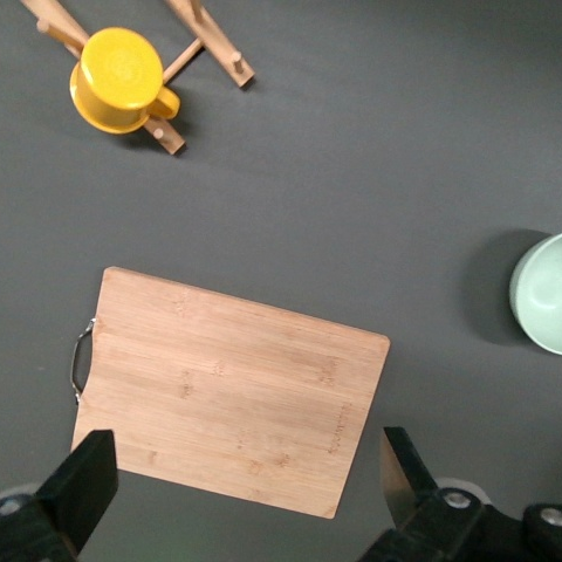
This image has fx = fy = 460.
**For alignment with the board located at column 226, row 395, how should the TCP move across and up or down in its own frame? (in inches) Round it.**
2 inches to the left; 4 inches down.

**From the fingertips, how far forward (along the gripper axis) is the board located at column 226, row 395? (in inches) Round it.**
14 inches.

